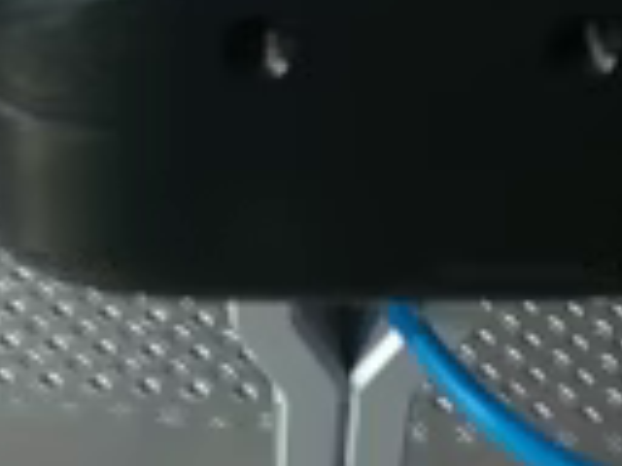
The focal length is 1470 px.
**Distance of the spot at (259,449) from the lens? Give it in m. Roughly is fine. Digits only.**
0.57

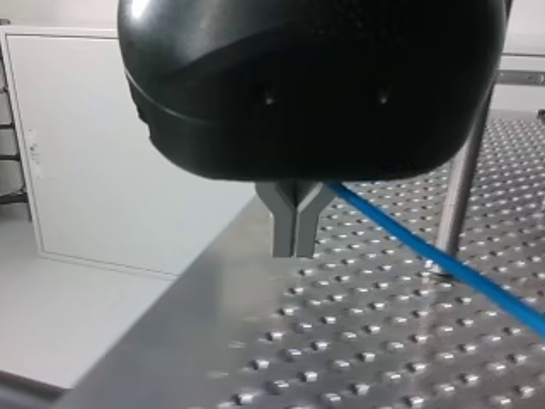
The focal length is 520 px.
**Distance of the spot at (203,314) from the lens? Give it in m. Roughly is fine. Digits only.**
0.24

